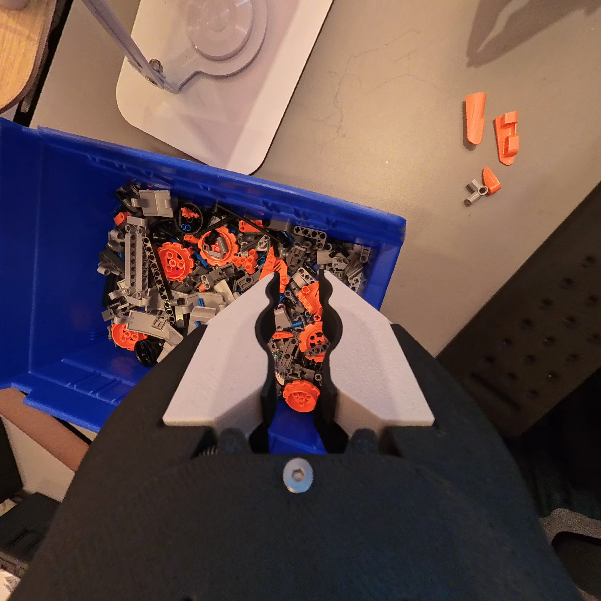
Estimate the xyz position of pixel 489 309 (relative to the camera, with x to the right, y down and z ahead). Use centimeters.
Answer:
(17.2, 0.8, 23.0)

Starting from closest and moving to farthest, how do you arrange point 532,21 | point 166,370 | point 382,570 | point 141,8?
point 382,570 < point 166,370 < point 532,21 < point 141,8

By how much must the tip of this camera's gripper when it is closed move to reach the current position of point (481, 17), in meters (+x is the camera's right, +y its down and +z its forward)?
(0.145, -0.212, 0.050)

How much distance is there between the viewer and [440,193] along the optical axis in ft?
0.74

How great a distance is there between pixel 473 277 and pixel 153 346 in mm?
329

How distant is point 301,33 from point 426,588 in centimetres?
33.2

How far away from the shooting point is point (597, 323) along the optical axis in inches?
8.09

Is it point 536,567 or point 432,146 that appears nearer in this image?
point 536,567

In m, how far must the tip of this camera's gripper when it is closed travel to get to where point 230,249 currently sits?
0.12

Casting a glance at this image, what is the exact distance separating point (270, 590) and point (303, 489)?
15mm

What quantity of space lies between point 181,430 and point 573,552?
1.999 ft

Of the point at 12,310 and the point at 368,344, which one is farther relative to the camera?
the point at 12,310

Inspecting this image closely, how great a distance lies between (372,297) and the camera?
7.93 inches

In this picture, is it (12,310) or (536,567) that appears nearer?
(536,567)

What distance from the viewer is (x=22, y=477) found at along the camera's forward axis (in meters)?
0.32

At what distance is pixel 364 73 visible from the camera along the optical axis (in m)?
0.22

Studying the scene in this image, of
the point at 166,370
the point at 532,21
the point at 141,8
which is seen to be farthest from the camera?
the point at 141,8

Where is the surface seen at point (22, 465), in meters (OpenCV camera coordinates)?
(-0.353, 0.210, 0.320)

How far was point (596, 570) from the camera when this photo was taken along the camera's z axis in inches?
13.90

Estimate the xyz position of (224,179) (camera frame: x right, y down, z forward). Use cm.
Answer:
(-4.8, -7.5, 15.8)

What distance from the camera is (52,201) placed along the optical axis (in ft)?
0.69

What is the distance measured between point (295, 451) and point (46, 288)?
10.47 inches

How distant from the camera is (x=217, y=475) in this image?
1.94 inches

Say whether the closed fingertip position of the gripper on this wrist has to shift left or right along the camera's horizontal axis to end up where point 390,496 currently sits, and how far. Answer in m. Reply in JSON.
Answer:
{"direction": "right", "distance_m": 0.016}

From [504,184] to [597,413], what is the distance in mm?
247

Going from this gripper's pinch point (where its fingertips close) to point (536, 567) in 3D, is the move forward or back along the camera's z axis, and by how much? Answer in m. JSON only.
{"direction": "back", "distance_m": 0.110}

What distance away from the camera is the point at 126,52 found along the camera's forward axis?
187 mm
